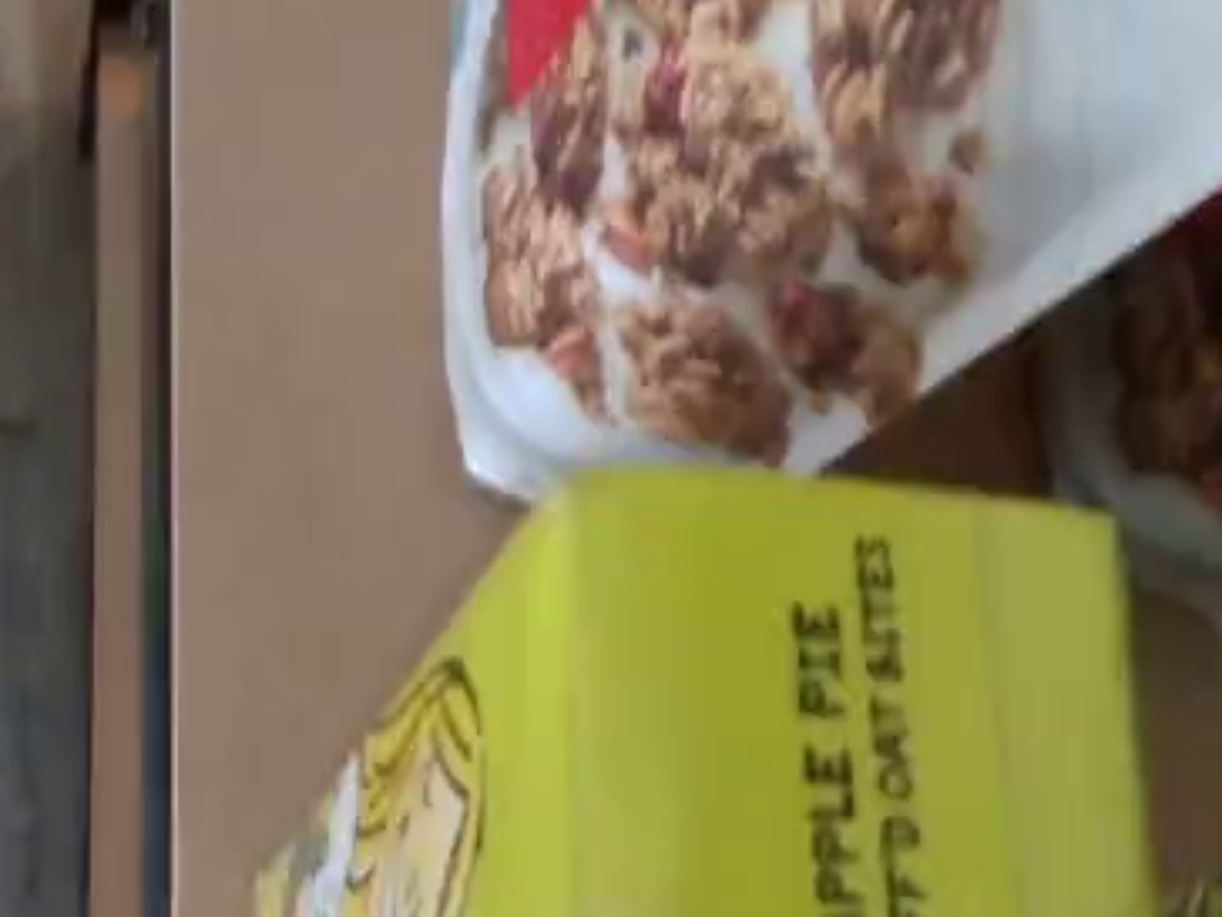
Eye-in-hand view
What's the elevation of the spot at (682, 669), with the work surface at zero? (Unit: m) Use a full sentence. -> The spot at (682, 669) is 0.152 m above the work surface.
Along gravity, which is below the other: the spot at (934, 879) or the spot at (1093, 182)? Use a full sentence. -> The one that's lower is the spot at (1093, 182).
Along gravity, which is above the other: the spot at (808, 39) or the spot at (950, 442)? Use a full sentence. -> The one that's higher is the spot at (808, 39).
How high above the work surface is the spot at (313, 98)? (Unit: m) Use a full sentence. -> The spot at (313, 98) is 0.000 m above the work surface.
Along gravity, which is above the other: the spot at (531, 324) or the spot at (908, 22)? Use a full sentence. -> The one that's higher is the spot at (908, 22).
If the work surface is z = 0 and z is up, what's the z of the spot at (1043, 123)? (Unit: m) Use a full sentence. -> Measured up from the work surface, the spot at (1043, 123) is at 0.124 m.
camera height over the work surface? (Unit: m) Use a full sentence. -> The camera is 0.294 m above the work surface.
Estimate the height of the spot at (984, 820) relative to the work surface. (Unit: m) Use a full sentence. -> Measured up from the work surface, the spot at (984, 820) is at 0.151 m.
